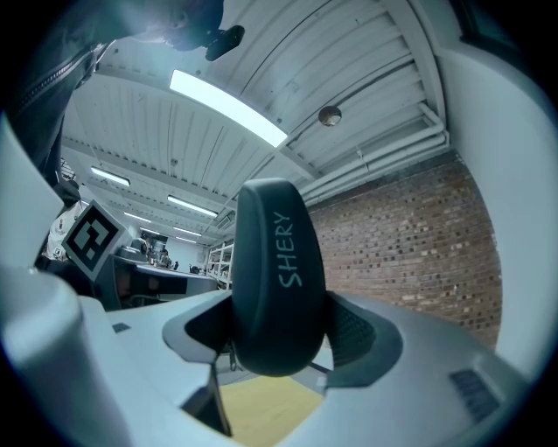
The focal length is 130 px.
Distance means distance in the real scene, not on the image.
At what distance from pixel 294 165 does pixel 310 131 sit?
0.491 m

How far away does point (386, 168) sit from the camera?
1.273 m

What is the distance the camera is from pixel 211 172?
219.4 cm

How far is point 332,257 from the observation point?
169.4 cm

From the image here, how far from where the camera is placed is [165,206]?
339.0 cm

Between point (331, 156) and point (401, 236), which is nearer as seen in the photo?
point (401, 236)

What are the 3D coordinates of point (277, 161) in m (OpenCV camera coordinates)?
(-0.021, -0.945, 1.904)

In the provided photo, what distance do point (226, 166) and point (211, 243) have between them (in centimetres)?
375.5

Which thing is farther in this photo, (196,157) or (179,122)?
(196,157)

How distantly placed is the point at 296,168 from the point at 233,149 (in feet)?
3.080

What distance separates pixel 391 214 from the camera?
1250mm

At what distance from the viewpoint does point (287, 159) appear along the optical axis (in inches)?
64.34

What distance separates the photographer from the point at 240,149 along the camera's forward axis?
67.80 inches

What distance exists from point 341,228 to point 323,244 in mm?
357

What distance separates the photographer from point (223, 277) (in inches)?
116.70

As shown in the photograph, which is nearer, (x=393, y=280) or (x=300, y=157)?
(x=393, y=280)

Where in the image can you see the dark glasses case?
[276, 271]

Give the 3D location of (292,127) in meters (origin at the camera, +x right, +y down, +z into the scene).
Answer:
(0.158, -1.141, 1.365)
